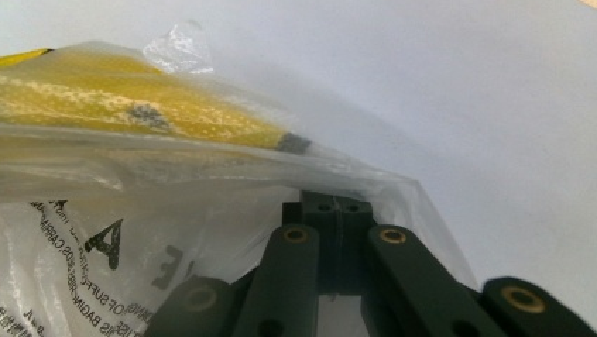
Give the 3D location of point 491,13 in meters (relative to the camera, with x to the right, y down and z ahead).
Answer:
(0.080, -0.065, 0.127)

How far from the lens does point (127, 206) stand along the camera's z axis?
5.17 inches

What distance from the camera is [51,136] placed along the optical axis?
130mm

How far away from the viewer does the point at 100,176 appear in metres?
0.14

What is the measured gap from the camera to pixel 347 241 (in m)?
0.09

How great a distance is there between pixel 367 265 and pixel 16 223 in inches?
5.39

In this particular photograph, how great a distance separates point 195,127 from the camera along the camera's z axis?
0.13 meters

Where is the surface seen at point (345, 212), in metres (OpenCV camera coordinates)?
(0.013, 0.012, 0.085)

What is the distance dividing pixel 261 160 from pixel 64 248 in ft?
0.29

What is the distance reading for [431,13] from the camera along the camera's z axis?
0.13m

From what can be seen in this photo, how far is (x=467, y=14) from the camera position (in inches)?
5.01

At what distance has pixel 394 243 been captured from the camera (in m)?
0.07

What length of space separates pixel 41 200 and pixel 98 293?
0.156ft

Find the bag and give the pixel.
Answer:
[89,267]
